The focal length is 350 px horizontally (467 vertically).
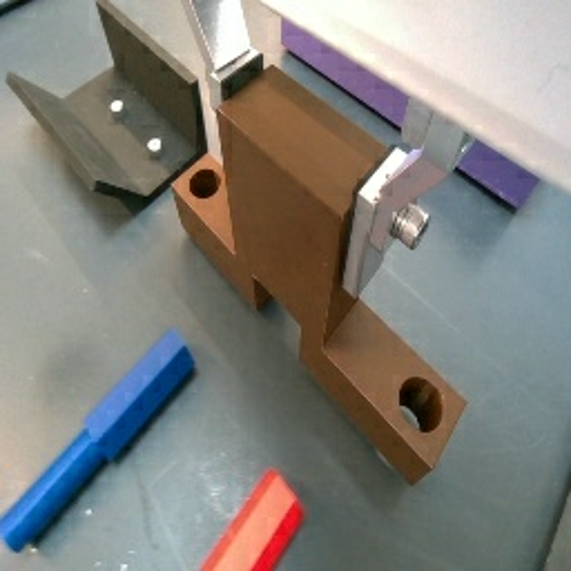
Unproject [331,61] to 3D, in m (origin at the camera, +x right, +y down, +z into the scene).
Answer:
(0.045, -0.145, 0.298)

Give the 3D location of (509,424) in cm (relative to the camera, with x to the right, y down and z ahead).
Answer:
(12.7, 5.8, 19.0)

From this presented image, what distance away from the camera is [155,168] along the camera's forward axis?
0.258m

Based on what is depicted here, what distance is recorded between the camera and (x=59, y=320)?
0.213m

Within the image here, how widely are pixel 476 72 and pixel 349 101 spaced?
0.256 metres

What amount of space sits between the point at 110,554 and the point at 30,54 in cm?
34.1

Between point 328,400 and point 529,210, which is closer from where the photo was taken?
point 328,400

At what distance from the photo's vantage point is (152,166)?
0.849ft

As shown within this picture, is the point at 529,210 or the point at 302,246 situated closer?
the point at 302,246

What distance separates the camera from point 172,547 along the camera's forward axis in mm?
165

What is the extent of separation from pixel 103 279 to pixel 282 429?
0.445 feet

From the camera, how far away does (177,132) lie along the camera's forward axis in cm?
27.3

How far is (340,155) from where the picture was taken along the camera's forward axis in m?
0.119

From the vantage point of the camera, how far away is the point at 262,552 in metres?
0.148

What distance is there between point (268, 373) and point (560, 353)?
176 mm

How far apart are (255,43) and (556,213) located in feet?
0.907

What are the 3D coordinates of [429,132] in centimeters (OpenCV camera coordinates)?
(3.8, -2.9, 8.7)

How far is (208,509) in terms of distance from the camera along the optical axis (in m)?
0.172

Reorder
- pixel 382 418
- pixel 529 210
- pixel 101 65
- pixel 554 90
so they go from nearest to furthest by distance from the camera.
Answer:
pixel 554 90, pixel 382 418, pixel 529 210, pixel 101 65

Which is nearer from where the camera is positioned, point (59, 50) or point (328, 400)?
point (328, 400)

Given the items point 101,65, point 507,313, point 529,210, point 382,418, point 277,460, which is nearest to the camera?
point 382,418

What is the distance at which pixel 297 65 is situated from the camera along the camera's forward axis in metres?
0.320

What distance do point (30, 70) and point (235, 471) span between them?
1.079ft
